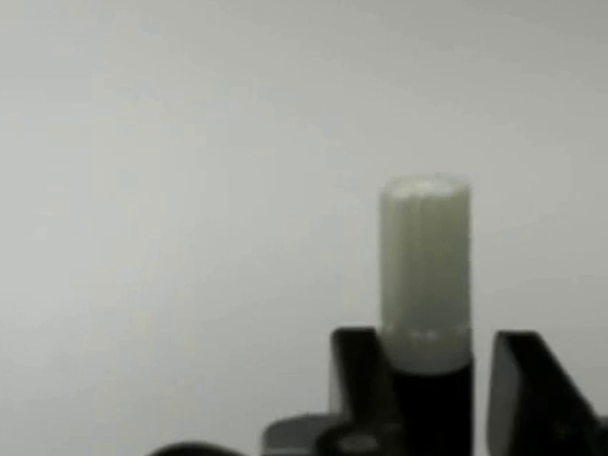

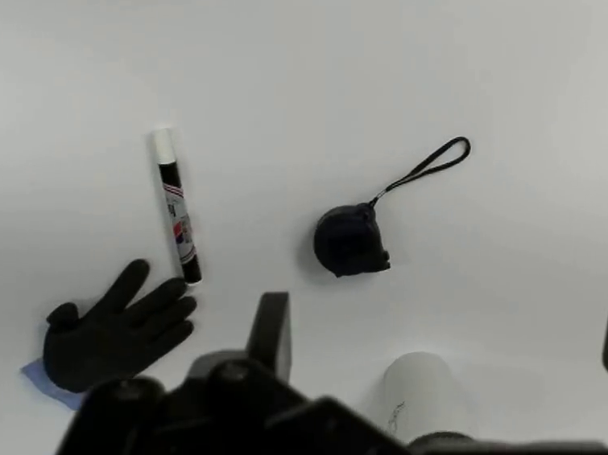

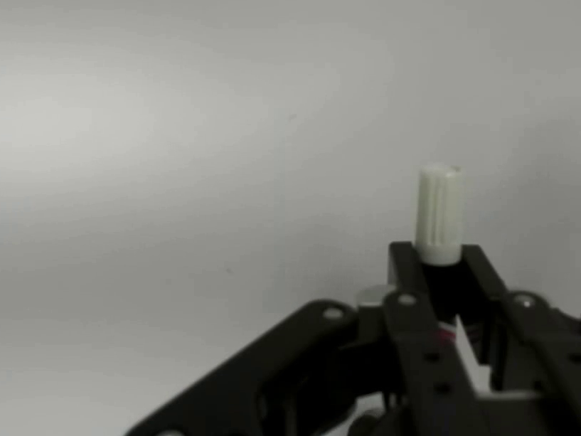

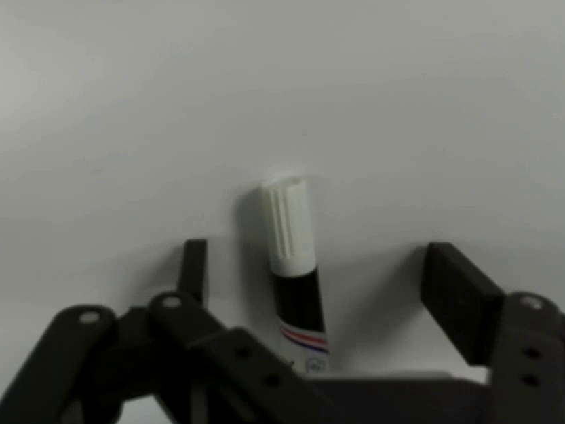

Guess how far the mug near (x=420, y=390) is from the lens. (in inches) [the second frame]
20.8

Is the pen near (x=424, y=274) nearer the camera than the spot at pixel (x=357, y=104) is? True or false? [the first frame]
true

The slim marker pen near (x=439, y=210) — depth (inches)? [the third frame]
6.2

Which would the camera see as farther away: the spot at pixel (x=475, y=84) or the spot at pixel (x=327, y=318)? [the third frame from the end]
spot at pixel (x=327, y=318)

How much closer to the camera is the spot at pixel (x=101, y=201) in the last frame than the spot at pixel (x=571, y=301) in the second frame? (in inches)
16.4

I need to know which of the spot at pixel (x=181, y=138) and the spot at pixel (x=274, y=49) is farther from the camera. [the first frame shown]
spot at pixel (x=274, y=49)

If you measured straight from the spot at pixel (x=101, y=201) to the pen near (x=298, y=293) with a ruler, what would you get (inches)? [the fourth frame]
2.8

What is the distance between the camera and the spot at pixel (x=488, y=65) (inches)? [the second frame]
19.3

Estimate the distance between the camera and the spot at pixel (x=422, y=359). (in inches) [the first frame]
6.6

